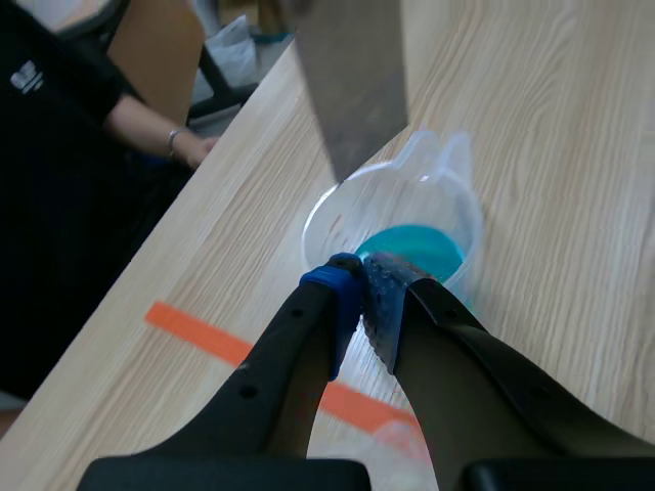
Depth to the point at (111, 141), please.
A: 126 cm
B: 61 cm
B
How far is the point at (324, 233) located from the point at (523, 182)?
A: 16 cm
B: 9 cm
A
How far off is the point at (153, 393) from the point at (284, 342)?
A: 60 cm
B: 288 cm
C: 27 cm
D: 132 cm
C
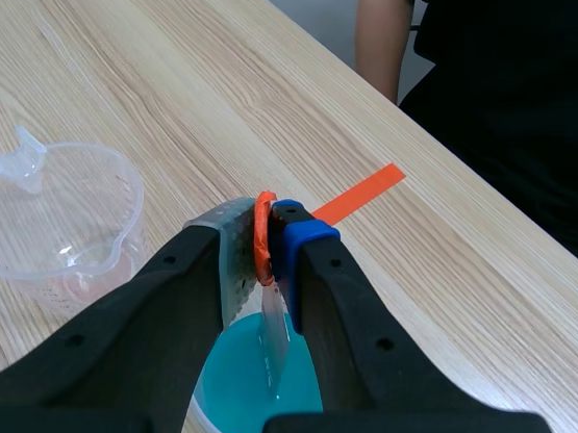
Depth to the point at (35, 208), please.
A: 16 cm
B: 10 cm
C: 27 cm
C
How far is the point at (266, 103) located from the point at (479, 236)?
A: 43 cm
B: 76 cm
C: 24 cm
C
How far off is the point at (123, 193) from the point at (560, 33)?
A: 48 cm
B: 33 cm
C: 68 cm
A
